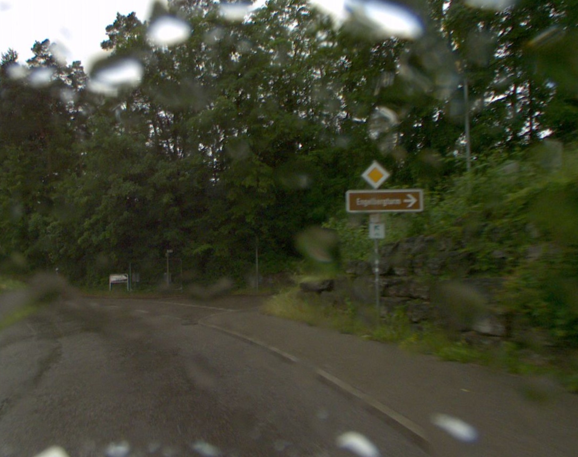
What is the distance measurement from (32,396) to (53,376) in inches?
45.9

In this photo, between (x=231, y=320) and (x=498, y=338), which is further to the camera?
(x=231, y=320)

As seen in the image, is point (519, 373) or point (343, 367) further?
point (343, 367)

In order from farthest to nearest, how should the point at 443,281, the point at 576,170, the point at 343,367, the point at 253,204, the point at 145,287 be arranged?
the point at 145,287 → the point at 253,204 → the point at 443,281 → the point at 576,170 → the point at 343,367

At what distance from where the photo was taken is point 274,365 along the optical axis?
8.28 metres

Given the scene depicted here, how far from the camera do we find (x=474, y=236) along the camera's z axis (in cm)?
960

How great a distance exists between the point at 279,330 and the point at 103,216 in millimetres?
20701

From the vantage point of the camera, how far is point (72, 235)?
115 feet

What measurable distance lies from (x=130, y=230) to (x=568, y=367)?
2536 centimetres

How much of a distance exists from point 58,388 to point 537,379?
5.97 m

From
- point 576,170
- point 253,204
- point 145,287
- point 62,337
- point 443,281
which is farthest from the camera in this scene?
point 145,287

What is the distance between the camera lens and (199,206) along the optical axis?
3021cm

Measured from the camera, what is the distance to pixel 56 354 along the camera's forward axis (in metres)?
8.77

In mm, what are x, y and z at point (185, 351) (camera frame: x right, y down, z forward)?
(-2052, 2330, 9678)

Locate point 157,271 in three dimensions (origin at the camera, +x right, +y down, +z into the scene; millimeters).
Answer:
(-8011, 2463, 29855)

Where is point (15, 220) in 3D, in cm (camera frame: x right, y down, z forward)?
(-2242, -92, 3837)

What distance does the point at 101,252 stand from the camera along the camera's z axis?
100 feet

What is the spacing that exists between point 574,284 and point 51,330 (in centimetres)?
1105

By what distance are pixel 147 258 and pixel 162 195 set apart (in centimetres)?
380

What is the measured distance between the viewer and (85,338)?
36.4 ft

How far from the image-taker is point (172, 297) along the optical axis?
26.9m

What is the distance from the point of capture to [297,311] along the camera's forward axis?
1487 cm

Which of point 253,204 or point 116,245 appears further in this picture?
point 116,245
